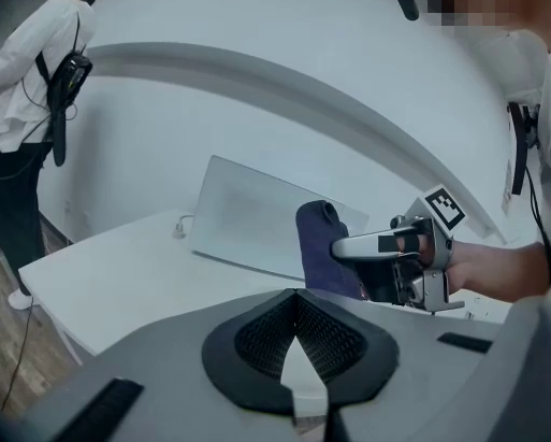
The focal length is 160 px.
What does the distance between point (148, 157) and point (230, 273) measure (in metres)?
0.820

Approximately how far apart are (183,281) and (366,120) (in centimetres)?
99.9

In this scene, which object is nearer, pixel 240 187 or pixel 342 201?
pixel 240 187

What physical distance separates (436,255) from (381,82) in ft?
2.853

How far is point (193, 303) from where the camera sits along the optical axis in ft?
0.901

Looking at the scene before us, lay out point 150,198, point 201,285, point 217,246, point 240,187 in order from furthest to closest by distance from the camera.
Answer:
point 150,198 > point 217,246 > point 240,187 > point 201,285

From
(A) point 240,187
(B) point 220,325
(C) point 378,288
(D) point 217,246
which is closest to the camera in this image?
(B) point 220,325

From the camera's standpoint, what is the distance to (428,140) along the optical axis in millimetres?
589

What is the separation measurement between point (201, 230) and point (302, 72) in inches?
28.41

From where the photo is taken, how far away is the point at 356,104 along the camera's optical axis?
23.10 inches

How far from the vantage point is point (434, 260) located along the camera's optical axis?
0.136 metres

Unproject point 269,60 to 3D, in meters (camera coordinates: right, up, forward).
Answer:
(-0.046, 0.674, 0.507)

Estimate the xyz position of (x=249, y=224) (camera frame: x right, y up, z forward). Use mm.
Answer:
(-64, -8, 401)

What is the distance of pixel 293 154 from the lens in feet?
2.510

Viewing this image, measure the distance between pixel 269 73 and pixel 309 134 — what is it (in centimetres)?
36.7

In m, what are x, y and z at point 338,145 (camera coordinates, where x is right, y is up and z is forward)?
(0.329, 0.397, 0.758)

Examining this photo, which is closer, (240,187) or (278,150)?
(240,187)

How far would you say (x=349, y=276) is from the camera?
0.182 metres

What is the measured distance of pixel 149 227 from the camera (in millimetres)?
447

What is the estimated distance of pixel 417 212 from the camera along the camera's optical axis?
6.54 inches

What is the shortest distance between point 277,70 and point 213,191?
0.644 meters

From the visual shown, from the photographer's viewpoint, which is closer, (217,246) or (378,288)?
(378,288)

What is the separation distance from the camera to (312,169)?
785 mm
